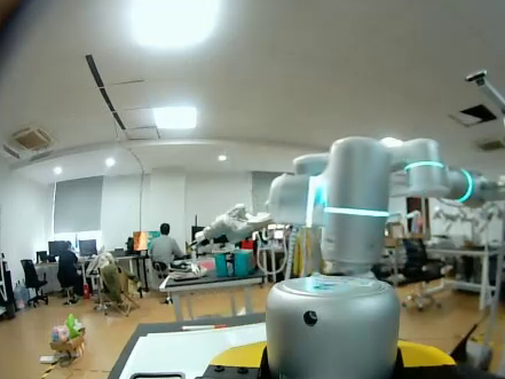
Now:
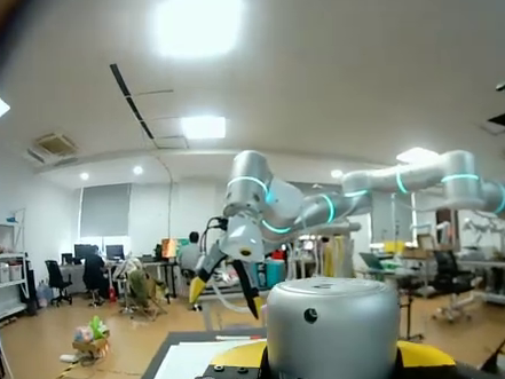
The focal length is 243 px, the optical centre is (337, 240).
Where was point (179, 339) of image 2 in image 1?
[147, 330]
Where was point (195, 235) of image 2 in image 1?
[165, 227]
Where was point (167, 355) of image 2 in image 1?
[135, 347]
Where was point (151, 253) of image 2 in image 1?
[123, 247]
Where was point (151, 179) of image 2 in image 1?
[123, 171]
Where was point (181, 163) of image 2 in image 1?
[152, 153]
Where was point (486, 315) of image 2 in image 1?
[456, 302]
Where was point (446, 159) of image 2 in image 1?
[409, 147]
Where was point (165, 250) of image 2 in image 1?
[137, 243]
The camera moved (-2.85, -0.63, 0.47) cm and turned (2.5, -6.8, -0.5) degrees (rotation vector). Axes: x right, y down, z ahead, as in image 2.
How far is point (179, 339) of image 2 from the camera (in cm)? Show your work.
In image 1: (147, 330)
Lens distortion: too large to triangulate
Depth by eye ≈ 56.2 cm
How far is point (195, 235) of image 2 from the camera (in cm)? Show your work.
In image 1: (165, 227)
Lens distortion: too large to triangulate
Depth by eye ≈ 388.0 cm
